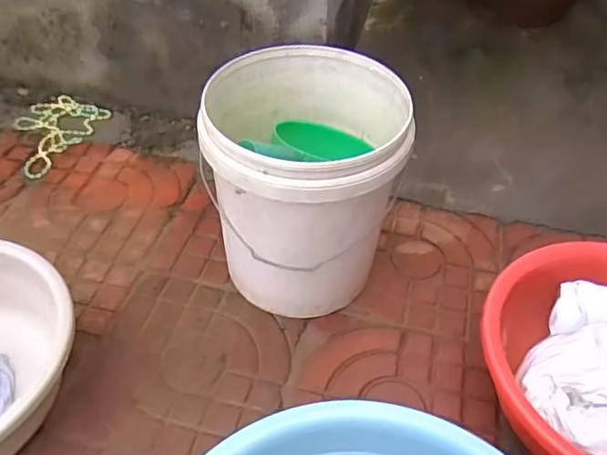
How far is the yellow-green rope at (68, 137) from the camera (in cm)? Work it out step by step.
Opposite edges: (26, 177), (107, 108)
Actual span ≈ 21.3 cm
Span in the image = √((107 − 26)² + (177 − 108)²) = 106 px
Focal length ≈ 580 px
Depth = focal length × actual span / span in the image = 580 × 21.3 / 106 = 116.5 cm
